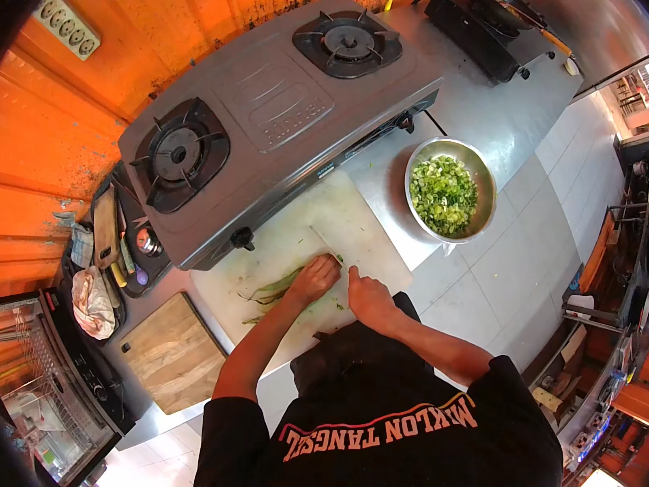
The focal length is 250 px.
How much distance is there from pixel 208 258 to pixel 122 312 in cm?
47.0

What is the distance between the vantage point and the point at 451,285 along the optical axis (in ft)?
4.57

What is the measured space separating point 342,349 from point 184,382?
520 mm

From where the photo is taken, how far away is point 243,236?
497mm

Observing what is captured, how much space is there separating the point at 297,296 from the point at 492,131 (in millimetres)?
776

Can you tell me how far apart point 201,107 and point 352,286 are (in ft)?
1.54

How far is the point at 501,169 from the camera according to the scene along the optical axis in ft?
2.04

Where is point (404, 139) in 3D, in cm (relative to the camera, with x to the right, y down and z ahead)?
(21.2, -27.9, 60.3)

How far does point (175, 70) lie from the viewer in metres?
0.47

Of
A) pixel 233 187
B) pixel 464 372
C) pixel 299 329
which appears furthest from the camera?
pixel 299 329

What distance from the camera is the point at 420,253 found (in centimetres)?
59.6

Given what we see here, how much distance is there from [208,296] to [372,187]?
0.49 metres

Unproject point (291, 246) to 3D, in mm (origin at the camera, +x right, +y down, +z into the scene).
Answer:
(-76, 8, 571)

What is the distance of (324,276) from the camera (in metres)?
0.51

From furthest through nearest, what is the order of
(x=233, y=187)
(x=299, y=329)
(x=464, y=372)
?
(x=299, y=329), (x=233, y=187), (x=464, y=372)

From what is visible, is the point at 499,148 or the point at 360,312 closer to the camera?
the point at 360,312

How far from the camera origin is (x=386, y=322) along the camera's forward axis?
1.294 ft

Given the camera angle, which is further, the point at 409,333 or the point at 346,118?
the point at 346,118

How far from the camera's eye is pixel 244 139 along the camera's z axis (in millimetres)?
424

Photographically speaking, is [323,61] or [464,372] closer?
[464,372]

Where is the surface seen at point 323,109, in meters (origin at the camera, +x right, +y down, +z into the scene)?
(-0.004, -0.256, 0.427)

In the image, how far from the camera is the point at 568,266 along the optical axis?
1.43 m

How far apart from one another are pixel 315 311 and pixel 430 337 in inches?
11.25
